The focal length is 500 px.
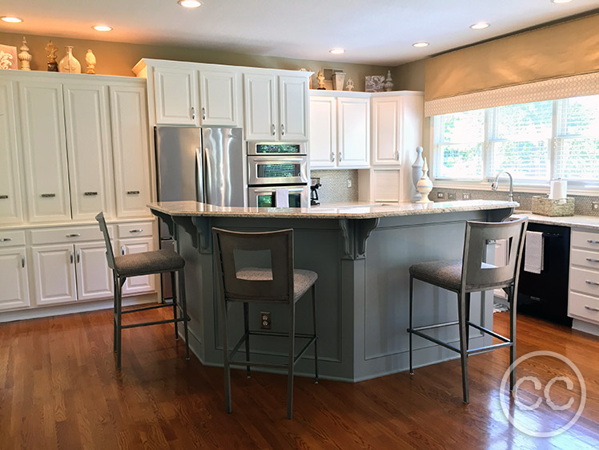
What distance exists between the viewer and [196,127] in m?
4.88

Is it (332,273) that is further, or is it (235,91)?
(235,91)

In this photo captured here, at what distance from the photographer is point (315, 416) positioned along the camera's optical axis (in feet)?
8.57

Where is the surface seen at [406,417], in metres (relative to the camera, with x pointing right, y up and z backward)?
(0.56, -1.01, -2.60)

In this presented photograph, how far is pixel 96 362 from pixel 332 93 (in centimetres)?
392

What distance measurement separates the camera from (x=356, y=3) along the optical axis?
3873mm

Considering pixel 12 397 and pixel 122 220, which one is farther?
pixel 122 220

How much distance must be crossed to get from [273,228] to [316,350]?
783 mm

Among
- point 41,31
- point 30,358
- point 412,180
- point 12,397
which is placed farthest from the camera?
point 412,180

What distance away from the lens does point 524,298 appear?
4348 millimetres

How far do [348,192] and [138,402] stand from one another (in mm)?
4190

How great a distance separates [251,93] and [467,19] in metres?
2.16

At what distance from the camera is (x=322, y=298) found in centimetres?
304

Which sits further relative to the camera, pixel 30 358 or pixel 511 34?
pixel 511 34

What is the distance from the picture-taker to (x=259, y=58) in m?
5.68

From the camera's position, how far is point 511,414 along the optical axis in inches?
103

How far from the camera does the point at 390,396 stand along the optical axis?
111 inches

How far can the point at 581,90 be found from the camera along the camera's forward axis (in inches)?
167

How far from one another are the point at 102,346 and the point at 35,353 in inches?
18.1

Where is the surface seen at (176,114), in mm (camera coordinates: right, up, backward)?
(-1191, 1070, -4801)

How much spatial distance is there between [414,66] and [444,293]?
3.81m

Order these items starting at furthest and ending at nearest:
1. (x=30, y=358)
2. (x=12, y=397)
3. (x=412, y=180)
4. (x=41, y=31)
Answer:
1. (x=412, y=180)
2. (x=41, y=31)
3. (x=30, y=358)
4. (x=12, y=397)

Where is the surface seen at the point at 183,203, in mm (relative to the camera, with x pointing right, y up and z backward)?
(-833, 156, -3566)
